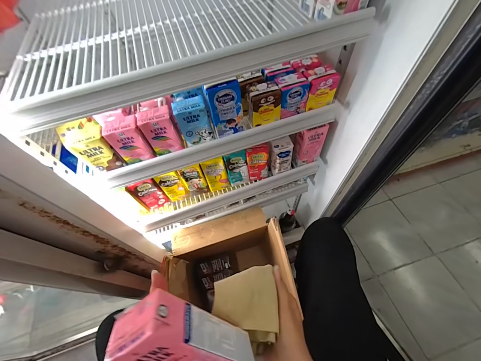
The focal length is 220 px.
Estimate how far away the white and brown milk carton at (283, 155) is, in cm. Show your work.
Edges: (282, 137), (280, 173)
Real size ≈ 8.5 cm
Apparent size = √((282 - 280)² + (173 - 137)²) = 36 px
Depth = focal length × real size / apparent size = 220 × 8.5 / 36 = 51.9 cm
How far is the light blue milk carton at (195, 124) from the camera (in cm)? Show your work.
Edges: (185, 98), (199, 144)
Real size ≈ 8.1 cm
Apparent size = √((199 - 185)² + (144 - 98)²) = 48 px
Depth = focal length × real size / apparent size = 220 × 8.1 / 48 = 37.1 cm
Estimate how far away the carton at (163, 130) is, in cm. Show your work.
Edges: (149, 109), (168, 153)
Real size ≈ 8.1 cm
Apparent size = √((168 - 149)² + (153 - 109)²) = 48 px
Depth = focal length × real size / apparent size = 220 × 8.1 / 48 = 37.1 cm
